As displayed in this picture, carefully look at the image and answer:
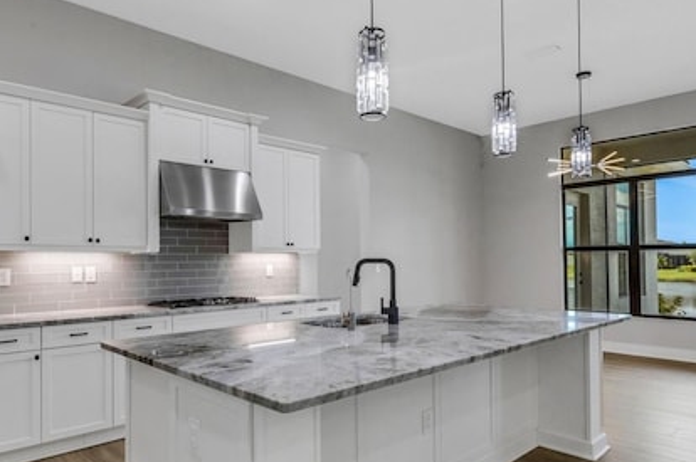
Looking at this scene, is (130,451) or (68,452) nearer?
(130,451)

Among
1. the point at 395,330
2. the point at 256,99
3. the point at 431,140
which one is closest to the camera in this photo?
the point at 395,330

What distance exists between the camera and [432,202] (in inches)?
282

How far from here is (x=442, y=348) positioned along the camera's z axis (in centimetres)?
198

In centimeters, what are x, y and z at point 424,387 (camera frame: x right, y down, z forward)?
(36, 75, 240)

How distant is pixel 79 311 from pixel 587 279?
643 cm

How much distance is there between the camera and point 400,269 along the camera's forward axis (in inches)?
258

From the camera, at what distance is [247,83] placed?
192 inches

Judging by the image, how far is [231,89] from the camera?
4.73m

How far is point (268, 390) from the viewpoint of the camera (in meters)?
1.32

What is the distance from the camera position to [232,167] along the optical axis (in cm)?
430

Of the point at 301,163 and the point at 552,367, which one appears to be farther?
the point at 301,163

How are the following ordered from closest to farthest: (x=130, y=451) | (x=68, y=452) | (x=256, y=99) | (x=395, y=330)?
(x=130, y=451) → (x=395, y=330) → (x=68, y=452) → (x=256, y=99)

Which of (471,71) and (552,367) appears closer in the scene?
(552,367)

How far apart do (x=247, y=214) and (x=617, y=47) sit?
3832 millimetres

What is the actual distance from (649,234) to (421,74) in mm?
3694

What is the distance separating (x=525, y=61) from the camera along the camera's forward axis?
5.24m

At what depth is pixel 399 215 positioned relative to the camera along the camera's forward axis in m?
6.60

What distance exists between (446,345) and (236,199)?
8.58 ft

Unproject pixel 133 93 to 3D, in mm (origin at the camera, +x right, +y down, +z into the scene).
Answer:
(-1774, -1132, 4038)

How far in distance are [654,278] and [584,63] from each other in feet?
9.94

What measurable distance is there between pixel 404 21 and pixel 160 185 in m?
2.41

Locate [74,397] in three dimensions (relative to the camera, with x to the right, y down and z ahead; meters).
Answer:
(-1.78, 1.08, 3.06)
